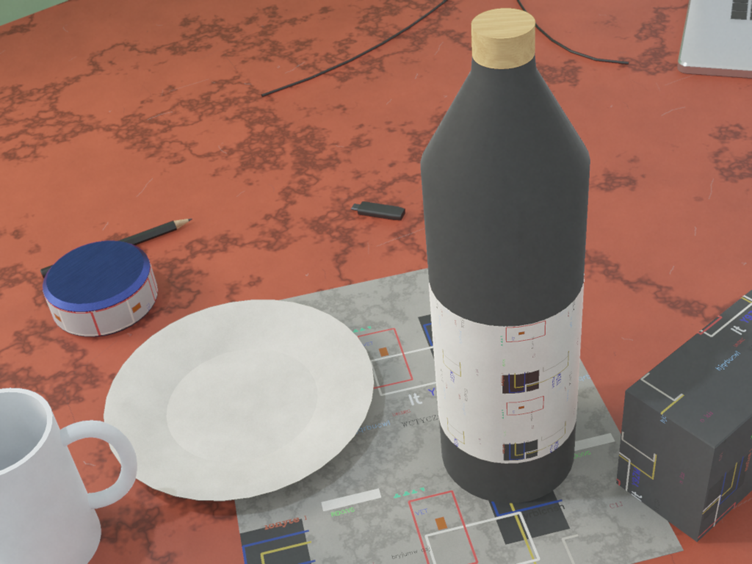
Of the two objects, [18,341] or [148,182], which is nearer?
[18,341]

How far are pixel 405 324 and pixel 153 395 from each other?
19.4cm

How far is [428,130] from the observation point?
99.8 cm

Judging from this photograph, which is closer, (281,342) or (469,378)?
(469,378)

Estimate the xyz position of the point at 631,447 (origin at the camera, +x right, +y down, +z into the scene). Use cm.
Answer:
(15.5, 10.0, 63.4)

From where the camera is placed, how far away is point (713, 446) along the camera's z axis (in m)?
0.57

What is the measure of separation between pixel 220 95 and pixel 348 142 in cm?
17.3

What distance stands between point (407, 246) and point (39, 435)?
345mm

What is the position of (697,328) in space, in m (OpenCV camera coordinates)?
(0.236, 0.034, 0.766)

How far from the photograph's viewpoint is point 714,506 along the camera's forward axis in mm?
619

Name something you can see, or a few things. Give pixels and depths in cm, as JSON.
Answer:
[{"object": "plug", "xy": [379, 211], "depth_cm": 89.8}, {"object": "bottle", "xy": [506, 269], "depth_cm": 53.6}]

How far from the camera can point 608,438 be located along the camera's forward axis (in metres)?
0.70

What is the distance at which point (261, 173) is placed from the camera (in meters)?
0.97

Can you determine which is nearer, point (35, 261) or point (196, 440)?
point (196, 440)

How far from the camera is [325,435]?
704mm

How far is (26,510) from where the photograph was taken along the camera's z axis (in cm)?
60.1

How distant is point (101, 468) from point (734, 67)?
2.291 feet

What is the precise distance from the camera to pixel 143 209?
94.2cm
